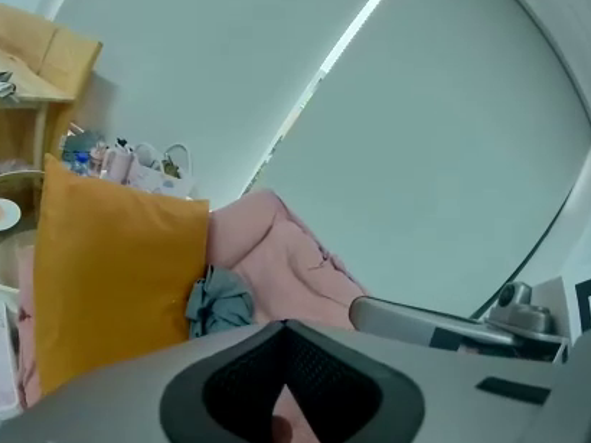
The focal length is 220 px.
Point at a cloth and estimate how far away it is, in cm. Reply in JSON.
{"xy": [219, 305], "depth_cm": 45.6}
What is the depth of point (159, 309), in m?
0.388
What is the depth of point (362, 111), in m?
0.831
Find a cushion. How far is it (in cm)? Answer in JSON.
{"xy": [110, 273], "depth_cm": 31.2}
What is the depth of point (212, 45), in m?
0.787
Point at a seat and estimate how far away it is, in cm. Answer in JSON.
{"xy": [283, 247], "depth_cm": 59.3}
